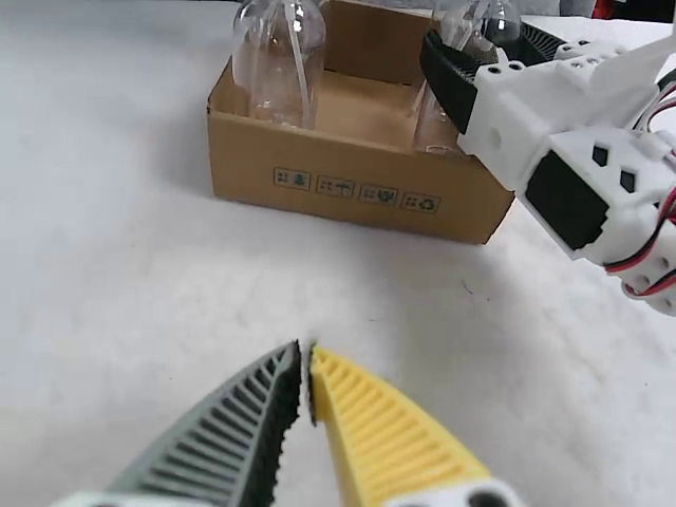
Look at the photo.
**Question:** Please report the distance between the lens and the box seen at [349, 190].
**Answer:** 27.4 centimetres

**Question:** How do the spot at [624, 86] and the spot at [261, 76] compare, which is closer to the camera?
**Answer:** The spot at [624, 86]

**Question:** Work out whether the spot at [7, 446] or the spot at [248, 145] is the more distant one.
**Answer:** The spot at [248, 145]

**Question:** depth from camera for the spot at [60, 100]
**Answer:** 34.0 centimetres

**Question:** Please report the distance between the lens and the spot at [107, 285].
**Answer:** 24.5 centimetres

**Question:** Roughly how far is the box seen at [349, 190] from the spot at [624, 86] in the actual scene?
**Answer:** 14.0 centimetres

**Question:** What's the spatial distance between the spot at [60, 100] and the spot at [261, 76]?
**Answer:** 16.7 centimetres

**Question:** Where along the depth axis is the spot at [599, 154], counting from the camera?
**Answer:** 19.0 centimetres

